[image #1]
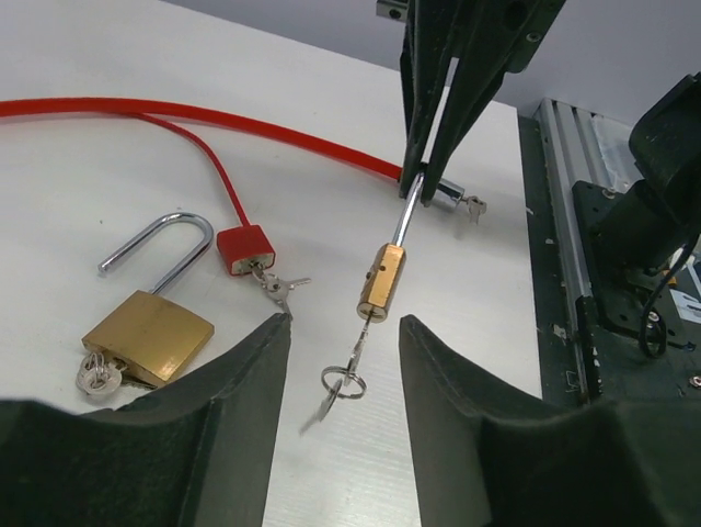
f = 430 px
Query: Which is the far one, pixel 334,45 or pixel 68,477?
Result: pixel 334,45
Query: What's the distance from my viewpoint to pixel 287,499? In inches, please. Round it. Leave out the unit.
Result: 9
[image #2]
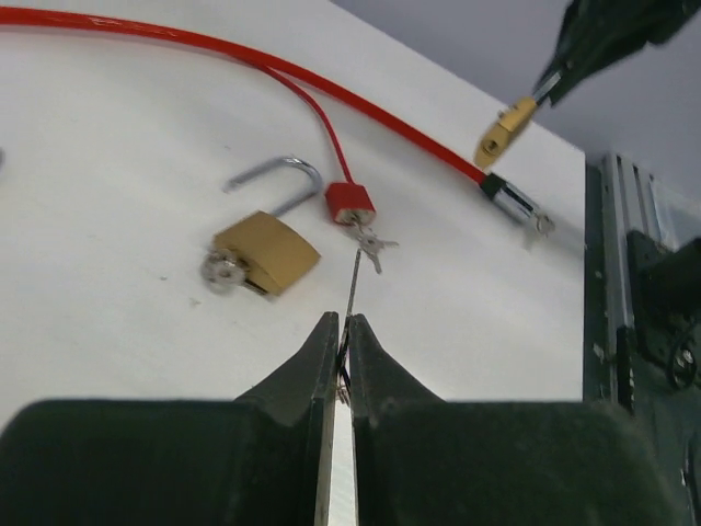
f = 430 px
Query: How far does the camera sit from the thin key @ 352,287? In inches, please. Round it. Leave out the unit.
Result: 12
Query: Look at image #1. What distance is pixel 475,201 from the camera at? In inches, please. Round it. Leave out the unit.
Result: 15
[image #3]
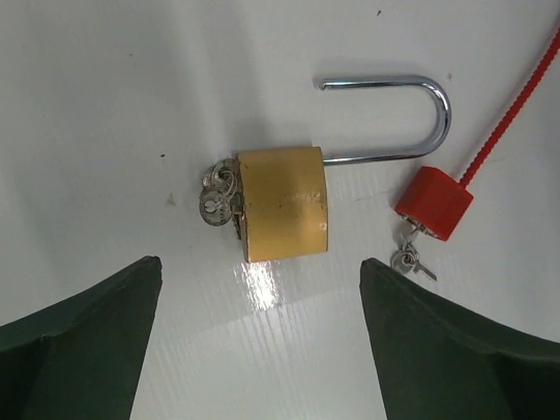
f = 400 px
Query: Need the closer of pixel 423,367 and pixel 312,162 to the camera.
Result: pixel 423,367
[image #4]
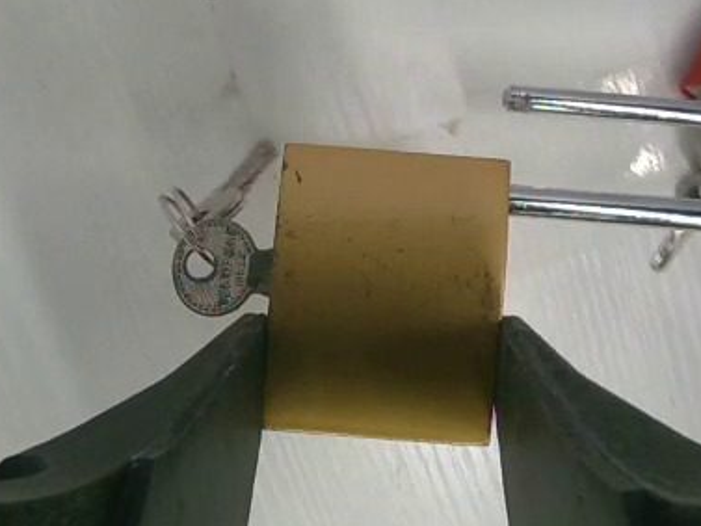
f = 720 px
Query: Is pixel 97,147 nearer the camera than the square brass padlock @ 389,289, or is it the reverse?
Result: square brass padlock @ 389,289
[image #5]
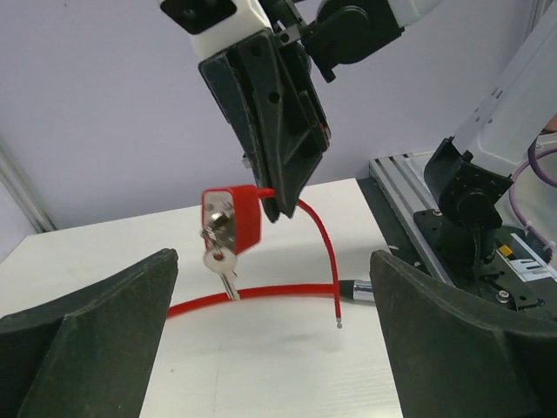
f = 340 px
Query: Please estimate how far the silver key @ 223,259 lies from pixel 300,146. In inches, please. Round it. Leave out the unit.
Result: 5
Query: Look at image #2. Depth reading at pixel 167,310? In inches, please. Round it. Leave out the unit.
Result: 10
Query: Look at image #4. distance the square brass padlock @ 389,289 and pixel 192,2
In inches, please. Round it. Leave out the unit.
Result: 4
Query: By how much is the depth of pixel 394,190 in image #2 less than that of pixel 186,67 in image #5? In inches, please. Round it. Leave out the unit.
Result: 8
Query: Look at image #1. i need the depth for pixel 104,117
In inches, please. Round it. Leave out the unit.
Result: 15
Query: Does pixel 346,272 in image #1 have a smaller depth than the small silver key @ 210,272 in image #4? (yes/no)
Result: no
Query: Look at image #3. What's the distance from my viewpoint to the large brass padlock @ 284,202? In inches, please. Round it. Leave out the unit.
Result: 8
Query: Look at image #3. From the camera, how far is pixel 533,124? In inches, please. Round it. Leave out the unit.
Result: 10
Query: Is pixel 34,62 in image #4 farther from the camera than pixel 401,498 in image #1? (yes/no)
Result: no
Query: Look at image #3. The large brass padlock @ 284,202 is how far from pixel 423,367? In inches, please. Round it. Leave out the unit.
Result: 5
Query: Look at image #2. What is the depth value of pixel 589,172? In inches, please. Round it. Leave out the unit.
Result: 25
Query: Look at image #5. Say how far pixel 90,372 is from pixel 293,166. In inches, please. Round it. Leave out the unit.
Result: 7
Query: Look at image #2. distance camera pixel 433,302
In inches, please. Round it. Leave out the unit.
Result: 13
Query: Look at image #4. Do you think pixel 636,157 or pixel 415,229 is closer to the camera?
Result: pixel 415,229
